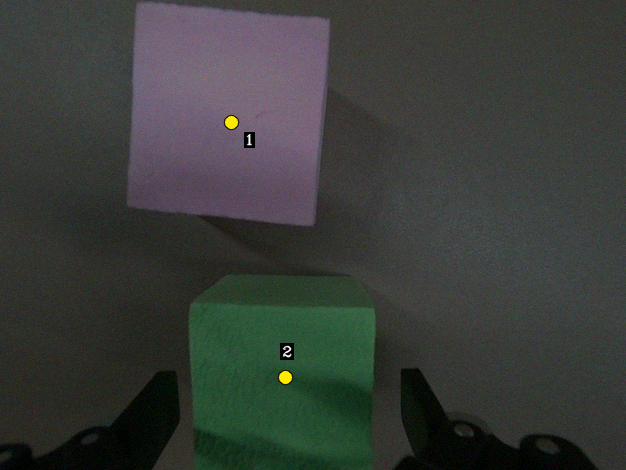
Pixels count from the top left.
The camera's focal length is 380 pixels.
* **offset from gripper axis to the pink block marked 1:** left: 2 cm, then up: 10 cm
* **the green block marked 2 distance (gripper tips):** 5 cm
